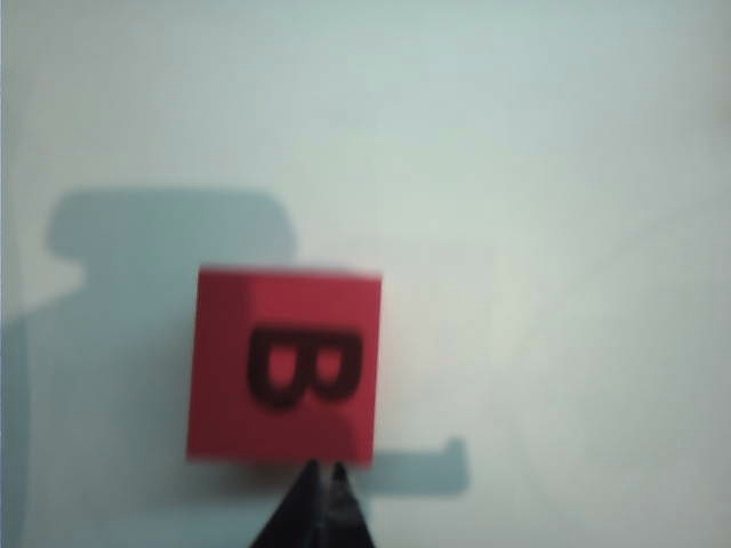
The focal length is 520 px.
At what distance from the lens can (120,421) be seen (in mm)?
189

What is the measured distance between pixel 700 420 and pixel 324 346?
5.68 inches

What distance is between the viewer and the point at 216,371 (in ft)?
0.46

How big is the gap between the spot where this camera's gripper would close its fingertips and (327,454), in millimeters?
46

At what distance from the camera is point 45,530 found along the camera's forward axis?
188 millimetres

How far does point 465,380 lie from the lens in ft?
0.62

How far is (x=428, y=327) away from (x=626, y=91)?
113mm

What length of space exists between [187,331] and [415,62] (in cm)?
12.9

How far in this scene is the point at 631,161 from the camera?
191mm

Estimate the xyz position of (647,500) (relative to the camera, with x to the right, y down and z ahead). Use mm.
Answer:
(98, 81, 188)

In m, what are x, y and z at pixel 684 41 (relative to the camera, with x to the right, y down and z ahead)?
(0.114, -0.086, 0.191)

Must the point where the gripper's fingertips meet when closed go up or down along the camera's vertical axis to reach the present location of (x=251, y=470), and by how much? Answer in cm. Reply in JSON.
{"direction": "down", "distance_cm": 3.3}

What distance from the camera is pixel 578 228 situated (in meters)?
0.19

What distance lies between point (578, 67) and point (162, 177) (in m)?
0.16

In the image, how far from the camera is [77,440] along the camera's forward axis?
18.9cm

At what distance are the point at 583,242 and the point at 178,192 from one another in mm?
149

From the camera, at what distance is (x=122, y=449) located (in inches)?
7.44

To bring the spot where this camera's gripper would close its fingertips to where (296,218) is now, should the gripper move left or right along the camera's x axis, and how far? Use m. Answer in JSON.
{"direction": "left", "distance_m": 0.020}

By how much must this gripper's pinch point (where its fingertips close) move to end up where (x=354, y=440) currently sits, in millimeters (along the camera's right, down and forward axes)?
(4, 6, 45)

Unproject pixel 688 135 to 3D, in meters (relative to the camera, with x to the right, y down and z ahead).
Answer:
(0.115, -0.051, 0.191)

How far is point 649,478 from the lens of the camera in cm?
18.8

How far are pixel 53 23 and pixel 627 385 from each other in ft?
0.82
